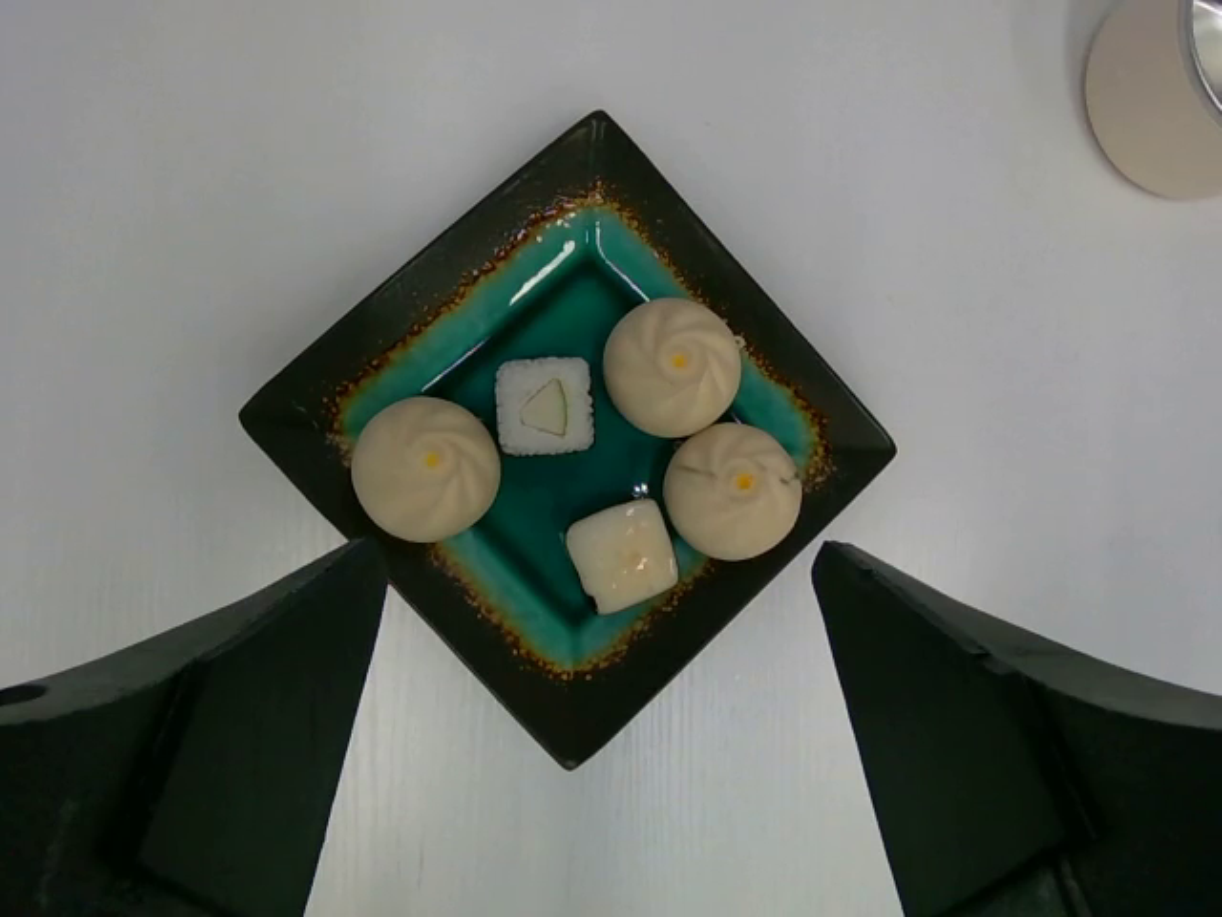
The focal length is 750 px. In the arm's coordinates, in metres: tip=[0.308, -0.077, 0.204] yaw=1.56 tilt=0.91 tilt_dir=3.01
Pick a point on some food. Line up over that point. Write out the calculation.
Food: at (426, 463)
Going straight down, the gripper lands at: (545, 523)
Error right in the picture ≈ -0.048 m
Error up in the picture ≈ 0.024 m
Picture right, in the arm's axes = (cos(yaw), sin(yaw)) = (cos(1.56), sin(1.56)) = (0.011, 1.000)
Picture up, in the arm's axes = (-sin(yaw), cos(yaw)) = (-1.000, 0.011)
Move = error right × picture right + error up × picture up = -0.048 × (0.011, 1.000) + 0.024 × (-1.000, 0.011) = (-0.025, -0.048) m
Target = tip + move = (0.308, -0.077) + (-0.025, -0.048) = (0.283, -0.125) m
Length of the move = √((-0.025)² + (-0.048)²) = 0.054 m
Lined up before moving (within 0.02 m)? 0.054 ≥ 0.02, so no
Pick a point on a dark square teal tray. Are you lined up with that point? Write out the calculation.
Dark square teal tray: at (587, 237)
Going straight down, the gripper lands at: (545, 523)
Error right in the picture ≈ 0.017 m
Error up in the picture ≈ 0.127 m
Picture right, in the arm's axes = (cos(yaw), sin(yaw)) = (cos(1.56), sin(1.56)) = (0.011, 1.000)
Picture up, in the arm's axes = (-sin(yaw), cos(yaw)) = (-1.000, 0.011)
Move = error right × picture right + error up × picture up = 0.017 × (0.011, 1.000) + 0.127 × (-1.000, 0.011) = (-0.127, 0.018) m
Target = tip + move = (0.308, -0.077) + (-0.127, 0.018) = (0.181, -0.059) m
Length of the move = √((-0.127)² + 0.018²) = 0.128 m
Lined up (within 0.02 m)? 0.128 ≥ 0.02, so no
